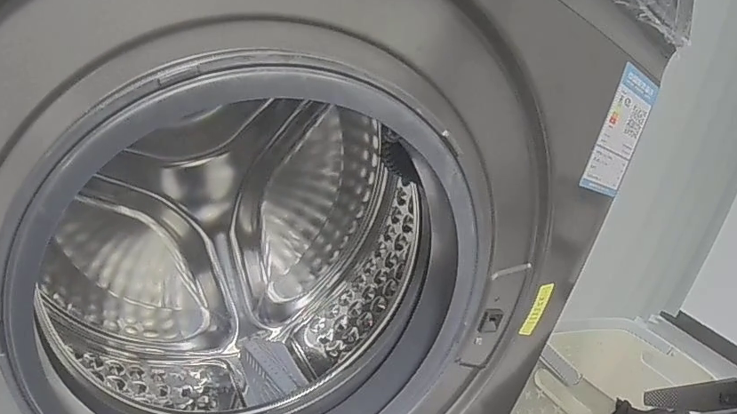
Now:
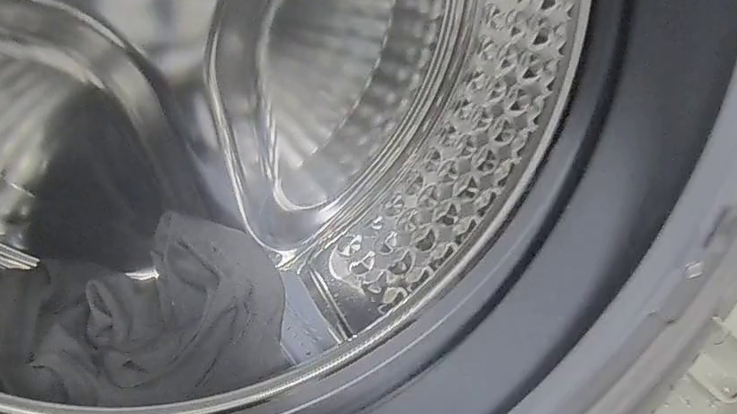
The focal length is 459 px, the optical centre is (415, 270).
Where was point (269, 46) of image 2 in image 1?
[269, 201]
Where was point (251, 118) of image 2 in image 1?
[254, 246]
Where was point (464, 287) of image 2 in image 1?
[371, 352]
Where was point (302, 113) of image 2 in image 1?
[286, 242]
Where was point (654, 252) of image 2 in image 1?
[443, 334]
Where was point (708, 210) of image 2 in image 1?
[469, 315]
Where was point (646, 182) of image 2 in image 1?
[437, 305]
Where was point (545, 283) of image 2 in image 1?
[403, 349]
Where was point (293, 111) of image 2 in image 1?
[280, 241]
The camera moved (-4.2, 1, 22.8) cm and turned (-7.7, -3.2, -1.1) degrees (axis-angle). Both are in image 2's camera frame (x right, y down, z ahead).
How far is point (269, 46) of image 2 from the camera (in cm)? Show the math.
Match in image 1: (269, 201)
Lens distortion: too large to triangulate
Estimated depth ≈ 31.1 cm
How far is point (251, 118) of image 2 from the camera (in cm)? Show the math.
Match in image 1: (254, 246)
Lens distortion: too large to triangulate
Estimated depth ≈ 33.8 cm
